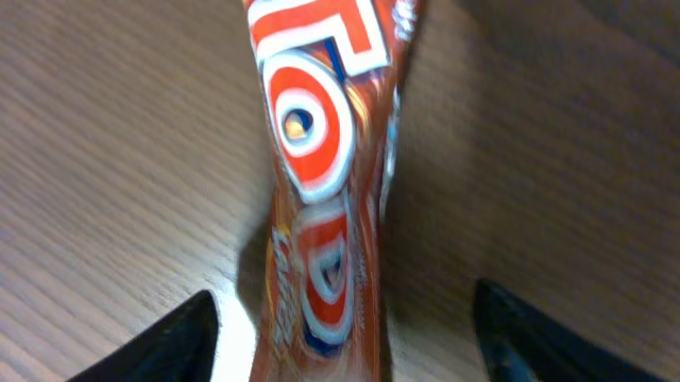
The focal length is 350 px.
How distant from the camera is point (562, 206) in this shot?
97mm

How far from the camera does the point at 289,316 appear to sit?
75mm

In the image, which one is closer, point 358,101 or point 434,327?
point 358,101

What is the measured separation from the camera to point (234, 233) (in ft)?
0.35

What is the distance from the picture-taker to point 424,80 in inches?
3.90

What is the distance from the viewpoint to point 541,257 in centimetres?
9.8

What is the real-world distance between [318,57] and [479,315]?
74 mm

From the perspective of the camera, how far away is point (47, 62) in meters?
0.11

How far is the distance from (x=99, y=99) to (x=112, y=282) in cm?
6.0

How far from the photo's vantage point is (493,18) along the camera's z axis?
9.7 centimetres

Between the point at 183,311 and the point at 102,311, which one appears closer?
the point at 183,311

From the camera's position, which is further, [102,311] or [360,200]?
[102,311]

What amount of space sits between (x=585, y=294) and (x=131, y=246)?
0.14m

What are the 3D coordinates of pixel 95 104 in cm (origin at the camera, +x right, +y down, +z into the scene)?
(-7.8, -2.8, 11.0)

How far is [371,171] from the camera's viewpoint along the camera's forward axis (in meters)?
0.08

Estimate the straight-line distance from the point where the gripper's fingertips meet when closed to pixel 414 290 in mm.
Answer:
25

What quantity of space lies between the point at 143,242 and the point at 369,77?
0.289 feet

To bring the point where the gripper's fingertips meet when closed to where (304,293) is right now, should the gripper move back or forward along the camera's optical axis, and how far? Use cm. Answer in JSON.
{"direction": "back", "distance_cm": 2.4}

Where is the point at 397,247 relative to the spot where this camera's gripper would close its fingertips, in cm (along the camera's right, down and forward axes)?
(1.8, -1.8, 0.7)

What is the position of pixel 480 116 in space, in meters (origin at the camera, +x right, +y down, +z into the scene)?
(0.041, -0.021, 0.098)

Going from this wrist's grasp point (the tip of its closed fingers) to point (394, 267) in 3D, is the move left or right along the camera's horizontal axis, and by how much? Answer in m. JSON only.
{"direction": "right", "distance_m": 0.017}

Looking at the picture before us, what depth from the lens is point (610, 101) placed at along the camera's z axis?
9.4 cm

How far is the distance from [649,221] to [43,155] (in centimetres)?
18.6

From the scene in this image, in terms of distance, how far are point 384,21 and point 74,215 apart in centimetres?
11.4

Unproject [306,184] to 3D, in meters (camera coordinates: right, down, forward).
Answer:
(-0.006, -0.001, 0.071)
